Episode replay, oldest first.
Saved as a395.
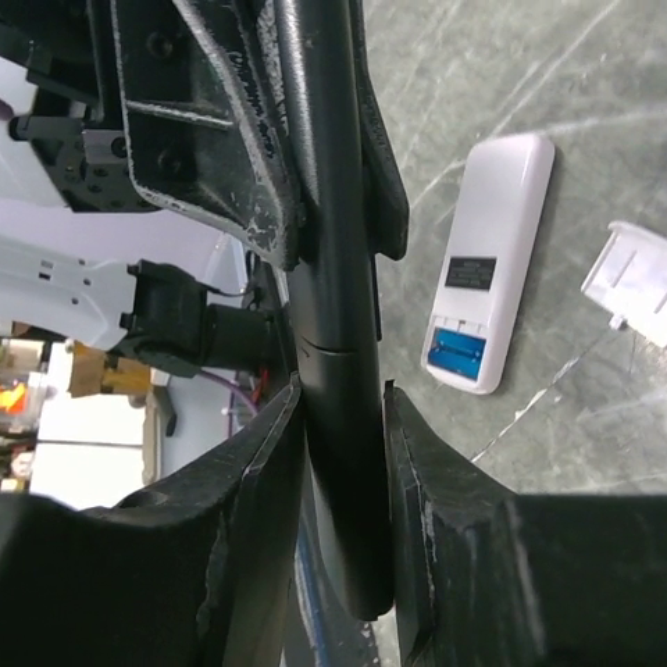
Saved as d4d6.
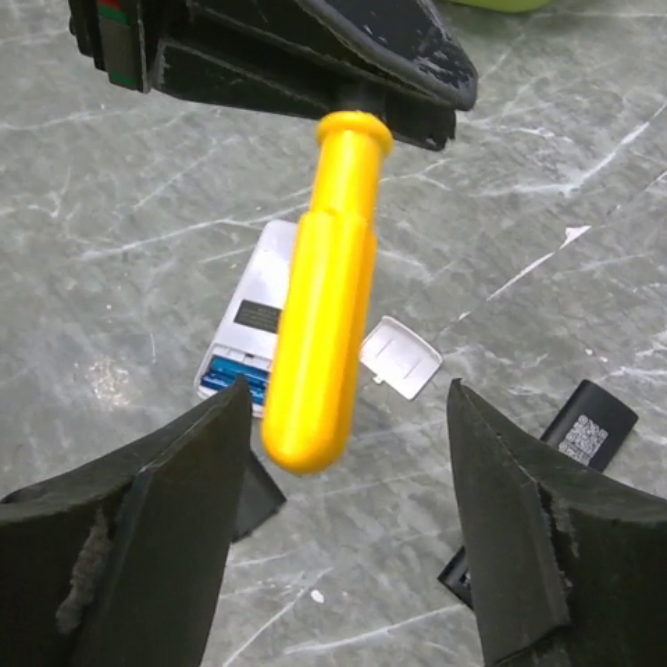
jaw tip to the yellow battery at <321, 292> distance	4.3 centimeters
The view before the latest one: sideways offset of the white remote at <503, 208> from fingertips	right: 7.3 centimeters
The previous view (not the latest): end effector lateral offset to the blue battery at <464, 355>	right: 5.6 centimeters
